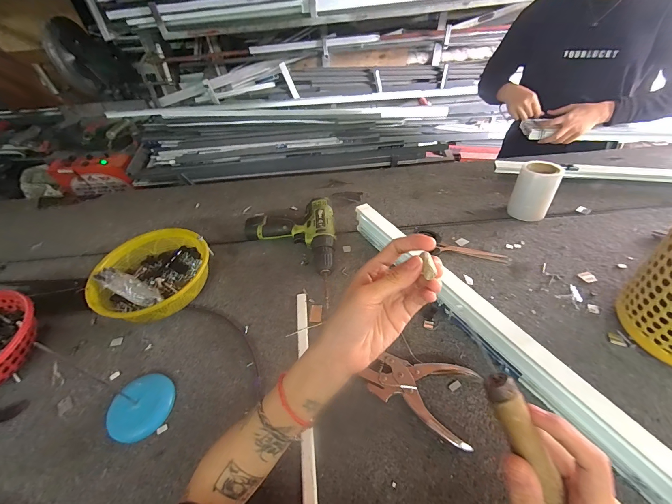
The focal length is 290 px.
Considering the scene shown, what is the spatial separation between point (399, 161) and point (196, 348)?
1.19 meters

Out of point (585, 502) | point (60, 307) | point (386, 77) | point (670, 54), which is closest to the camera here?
point (585, 502)

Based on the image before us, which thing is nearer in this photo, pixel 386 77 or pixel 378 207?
pixel 378 207

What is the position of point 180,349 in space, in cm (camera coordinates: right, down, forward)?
(-25.0, 15.7, 46.8)

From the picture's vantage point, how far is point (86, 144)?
5.174 ft

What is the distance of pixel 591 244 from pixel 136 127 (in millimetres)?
1972

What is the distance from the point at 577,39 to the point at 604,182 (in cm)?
43.6

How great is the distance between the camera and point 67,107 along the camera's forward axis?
1615 millimetres

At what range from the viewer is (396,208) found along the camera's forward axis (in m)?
0.69

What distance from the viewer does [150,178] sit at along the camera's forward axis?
1.51m

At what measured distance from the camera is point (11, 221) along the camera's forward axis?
76.9 cm

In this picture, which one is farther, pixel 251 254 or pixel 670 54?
pixel 670 54

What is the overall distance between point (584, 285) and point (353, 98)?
1581mm

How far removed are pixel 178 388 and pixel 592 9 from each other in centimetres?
126.3

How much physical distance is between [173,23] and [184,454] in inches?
62.38

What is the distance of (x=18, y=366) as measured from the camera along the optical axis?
1.431 ft

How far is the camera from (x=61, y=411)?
40.7 cm

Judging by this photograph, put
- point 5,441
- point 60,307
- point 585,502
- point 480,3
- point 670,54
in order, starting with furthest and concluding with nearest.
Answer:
point 480,3 → point 670,54 → point 60,307 → point 5,441 → point 585,502

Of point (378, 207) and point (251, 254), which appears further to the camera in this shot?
point (378, 207)

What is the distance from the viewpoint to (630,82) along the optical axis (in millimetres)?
795

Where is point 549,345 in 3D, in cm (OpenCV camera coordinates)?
(31.9, 13.9, 43.5)

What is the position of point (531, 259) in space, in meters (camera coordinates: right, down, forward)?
(0.370, 0.014, 0.551)

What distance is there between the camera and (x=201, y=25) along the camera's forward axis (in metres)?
1.26
